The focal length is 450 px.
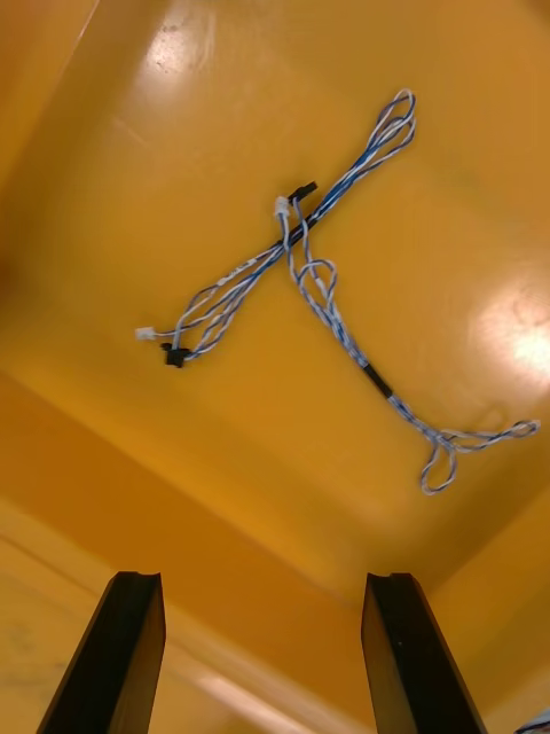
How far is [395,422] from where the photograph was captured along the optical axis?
227 millimetres

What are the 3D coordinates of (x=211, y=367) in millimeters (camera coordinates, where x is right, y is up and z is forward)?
(-26, 0, 223)

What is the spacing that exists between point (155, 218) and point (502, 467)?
21.0 cm

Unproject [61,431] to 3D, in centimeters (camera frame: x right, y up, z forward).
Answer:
(-10.2, -3.2, 22.4)

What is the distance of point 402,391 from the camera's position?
22.2 centimetres

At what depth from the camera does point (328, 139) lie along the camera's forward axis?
19.2 cm

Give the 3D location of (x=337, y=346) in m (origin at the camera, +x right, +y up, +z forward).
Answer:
(0.035, 0.009, 0.217)

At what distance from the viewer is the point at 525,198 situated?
0.194 m

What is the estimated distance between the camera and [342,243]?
0.668ft

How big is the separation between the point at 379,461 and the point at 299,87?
0.582ft

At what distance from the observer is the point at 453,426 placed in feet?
0.739

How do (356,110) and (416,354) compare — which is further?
(416,354)

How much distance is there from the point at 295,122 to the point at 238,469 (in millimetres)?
167

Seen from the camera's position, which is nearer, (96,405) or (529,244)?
(529,244)

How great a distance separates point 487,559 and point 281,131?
9.40 inches

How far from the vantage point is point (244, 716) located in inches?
7.83

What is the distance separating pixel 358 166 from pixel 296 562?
205 mm

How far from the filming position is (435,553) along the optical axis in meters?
0.248

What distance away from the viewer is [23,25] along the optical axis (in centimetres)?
18.4

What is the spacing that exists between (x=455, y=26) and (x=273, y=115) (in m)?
0.079
